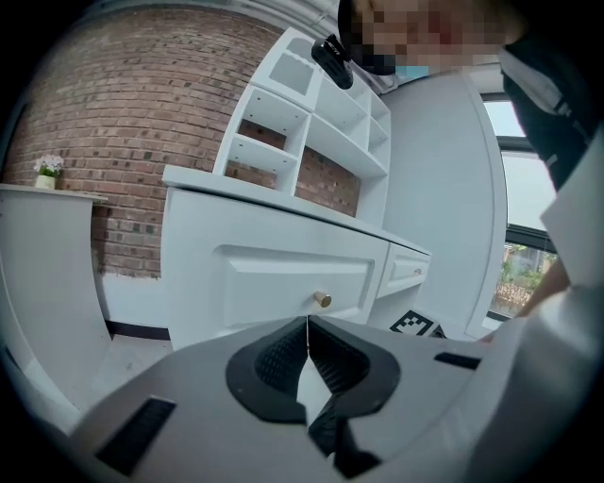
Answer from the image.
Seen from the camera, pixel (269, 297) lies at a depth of 17 cm.
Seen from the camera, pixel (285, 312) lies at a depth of 18 cm.
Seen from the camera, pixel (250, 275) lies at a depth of 15 cm.
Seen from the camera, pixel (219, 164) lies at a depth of 37 cm.
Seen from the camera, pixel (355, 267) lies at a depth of 25 cm.
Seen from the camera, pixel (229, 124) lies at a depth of 36 cm.
